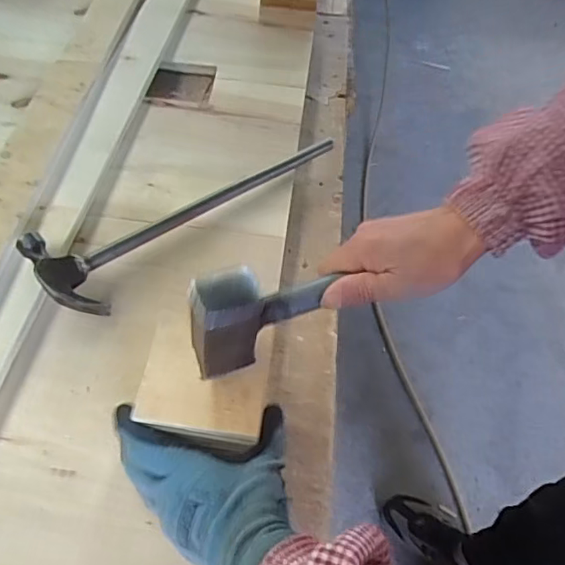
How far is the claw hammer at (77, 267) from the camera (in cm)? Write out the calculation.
Edges: (17, 244), (333, 145)
Actual span parallel to the image plane ≈ 36.3 cm
Apparent span = √((333 - 17)² + (244 - 145)²) = 331 px
Focal length ≈ 530 px
Distance from the camera = focal length × actual span / apparent span = 530 × 36.3 / 331 = 58.1 cm
